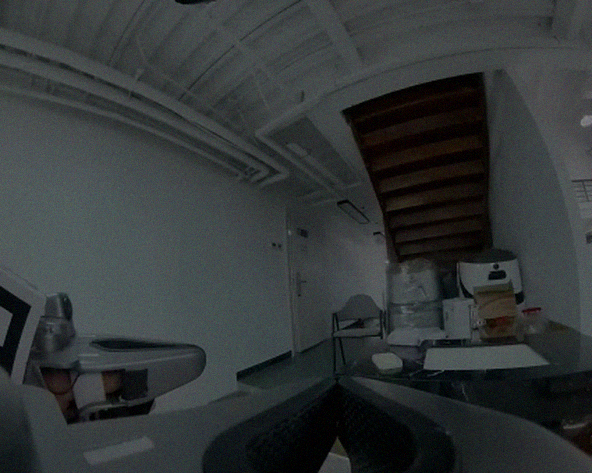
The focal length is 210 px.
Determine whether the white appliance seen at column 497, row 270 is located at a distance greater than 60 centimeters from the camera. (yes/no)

Yes

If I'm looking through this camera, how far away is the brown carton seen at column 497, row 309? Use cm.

Approx. 105 centimeters

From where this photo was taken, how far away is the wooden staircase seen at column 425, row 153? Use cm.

Approx. 188 centimeters

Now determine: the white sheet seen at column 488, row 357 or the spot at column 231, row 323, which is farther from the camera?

The spot at column 231, row 323

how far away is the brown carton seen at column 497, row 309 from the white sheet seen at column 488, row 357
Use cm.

Approx. 94 centimeters

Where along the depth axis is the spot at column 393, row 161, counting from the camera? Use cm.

Approx. 207 centimeters

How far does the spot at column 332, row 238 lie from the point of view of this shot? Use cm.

Approx. 416 centimeters

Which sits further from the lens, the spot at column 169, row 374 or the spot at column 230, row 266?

The spot at column 230, row 266

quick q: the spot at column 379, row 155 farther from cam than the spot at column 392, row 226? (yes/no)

No

